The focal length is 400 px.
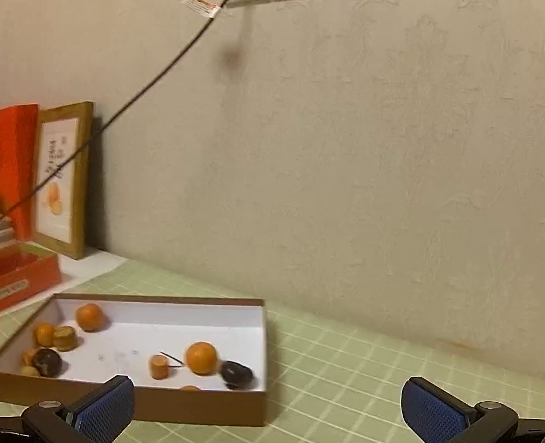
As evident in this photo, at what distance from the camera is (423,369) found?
0.469 m

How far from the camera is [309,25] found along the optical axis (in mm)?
549

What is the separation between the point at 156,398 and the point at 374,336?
0.322 meters

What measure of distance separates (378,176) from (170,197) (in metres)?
0.395

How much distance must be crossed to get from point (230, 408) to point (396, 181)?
35.7 centimetres

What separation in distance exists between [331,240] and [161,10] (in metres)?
0.534

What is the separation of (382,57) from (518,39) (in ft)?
0.615

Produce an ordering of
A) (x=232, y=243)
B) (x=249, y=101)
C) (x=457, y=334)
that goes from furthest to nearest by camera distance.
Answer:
(x=232, y=243) → (x=249, y=101) → (x=457, y=334)

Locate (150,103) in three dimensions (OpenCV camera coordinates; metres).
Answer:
(-0.230, -0.233, 0.739)

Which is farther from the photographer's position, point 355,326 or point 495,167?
point 355,326

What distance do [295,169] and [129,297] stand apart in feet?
1.011

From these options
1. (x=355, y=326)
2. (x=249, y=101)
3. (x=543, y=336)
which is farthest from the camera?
(x=249, y=101)

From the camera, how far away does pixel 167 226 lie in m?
0.773

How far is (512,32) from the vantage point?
0.408 meters

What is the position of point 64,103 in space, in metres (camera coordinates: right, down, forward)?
(-0.513, -0.313, 0.896)

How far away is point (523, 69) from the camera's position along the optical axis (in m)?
0.411

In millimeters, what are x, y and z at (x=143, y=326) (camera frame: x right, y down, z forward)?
(-188, 149, 556)

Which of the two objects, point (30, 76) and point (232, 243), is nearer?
point (232, 243)

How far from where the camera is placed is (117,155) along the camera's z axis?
0.816 metres

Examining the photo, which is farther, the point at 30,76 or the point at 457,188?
the point at 30,76

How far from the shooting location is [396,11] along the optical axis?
0.481 m

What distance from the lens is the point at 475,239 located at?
48.6cm

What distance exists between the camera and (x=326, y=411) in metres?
0.396
